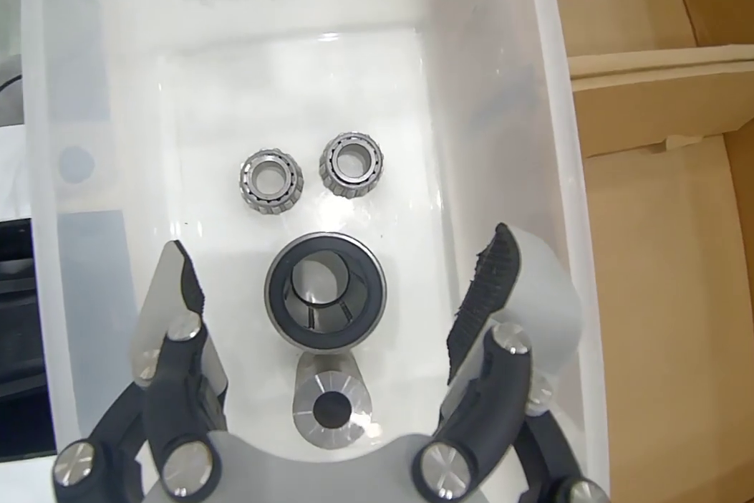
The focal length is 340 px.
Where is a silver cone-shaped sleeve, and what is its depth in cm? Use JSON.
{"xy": [330, 406], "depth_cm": 15.9}
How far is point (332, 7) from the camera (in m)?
0.20
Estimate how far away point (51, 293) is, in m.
0.11
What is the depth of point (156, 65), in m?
0.21
